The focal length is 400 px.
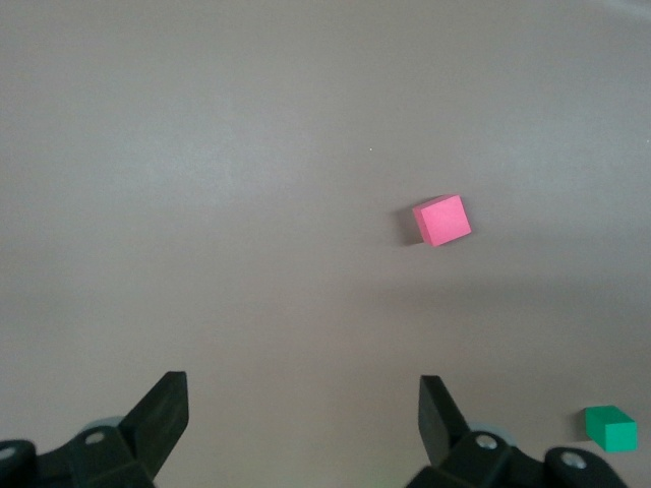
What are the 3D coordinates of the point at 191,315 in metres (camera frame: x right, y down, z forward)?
(-0.231, 0.113, 0.663)

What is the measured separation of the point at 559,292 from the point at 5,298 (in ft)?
3.054

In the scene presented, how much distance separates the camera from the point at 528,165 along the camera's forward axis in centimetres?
62.1

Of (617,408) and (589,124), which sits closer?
(589,124)

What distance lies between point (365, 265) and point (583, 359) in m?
0.405

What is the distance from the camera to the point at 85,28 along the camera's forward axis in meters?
0.601

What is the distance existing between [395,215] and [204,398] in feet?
1.485

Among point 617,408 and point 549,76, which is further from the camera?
point 617,408

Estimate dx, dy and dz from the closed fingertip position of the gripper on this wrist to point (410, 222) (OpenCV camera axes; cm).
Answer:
(14.2, -10.4, 47.1)

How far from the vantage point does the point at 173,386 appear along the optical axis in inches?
5.51

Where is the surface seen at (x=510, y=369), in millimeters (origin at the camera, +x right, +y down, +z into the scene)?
(309, 207, 668)

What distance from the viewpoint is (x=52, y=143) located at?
2.056 ft

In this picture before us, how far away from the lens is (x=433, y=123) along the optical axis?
0.614m

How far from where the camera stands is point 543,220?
63.2 centimetres

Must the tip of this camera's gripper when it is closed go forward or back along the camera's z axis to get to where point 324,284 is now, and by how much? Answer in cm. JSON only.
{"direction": "forward", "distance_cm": 48.8}

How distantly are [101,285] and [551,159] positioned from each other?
763 mm

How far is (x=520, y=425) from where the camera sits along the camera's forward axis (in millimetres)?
681

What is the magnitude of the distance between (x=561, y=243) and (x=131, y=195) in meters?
0.703

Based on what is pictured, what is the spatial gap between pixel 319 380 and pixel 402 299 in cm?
19.9

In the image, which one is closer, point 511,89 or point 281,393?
point 511,89

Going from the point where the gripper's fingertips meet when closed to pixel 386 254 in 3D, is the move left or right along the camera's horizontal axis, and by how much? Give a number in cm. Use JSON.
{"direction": "right", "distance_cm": 10.4}

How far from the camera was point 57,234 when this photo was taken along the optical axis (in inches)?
25.47

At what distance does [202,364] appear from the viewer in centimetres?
67.4

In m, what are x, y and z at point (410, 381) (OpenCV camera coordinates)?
(0.140, 0.229, 0.673)

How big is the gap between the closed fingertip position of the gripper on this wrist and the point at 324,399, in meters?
0.552
